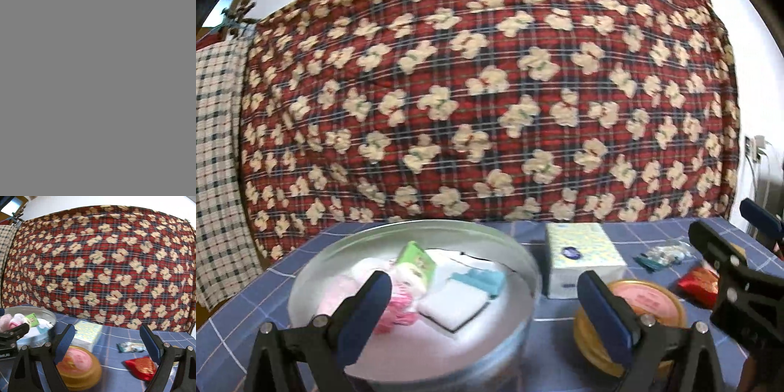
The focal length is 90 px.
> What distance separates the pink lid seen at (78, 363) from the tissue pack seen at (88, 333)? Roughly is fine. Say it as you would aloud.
Twelve centimetres
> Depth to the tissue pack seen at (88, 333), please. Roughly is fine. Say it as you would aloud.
Twenty-six centimetres
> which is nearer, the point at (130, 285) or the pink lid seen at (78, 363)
The pink lid seen at (78, 363)
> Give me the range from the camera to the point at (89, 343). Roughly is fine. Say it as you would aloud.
Twenty-two centimetres
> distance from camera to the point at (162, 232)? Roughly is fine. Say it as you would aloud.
Thirty-five centimetres
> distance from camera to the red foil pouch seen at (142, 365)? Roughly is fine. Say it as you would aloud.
Fifteen centimetres
